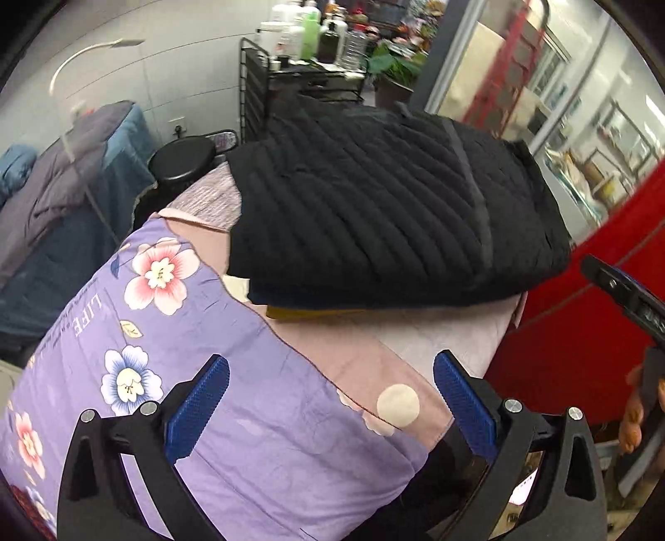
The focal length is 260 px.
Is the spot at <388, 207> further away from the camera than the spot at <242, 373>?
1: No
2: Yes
1

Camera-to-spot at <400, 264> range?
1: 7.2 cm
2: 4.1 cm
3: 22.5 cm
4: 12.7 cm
3

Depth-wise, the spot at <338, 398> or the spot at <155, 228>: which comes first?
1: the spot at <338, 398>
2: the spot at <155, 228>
1

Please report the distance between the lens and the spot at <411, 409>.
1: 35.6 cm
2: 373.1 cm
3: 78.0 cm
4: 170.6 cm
1

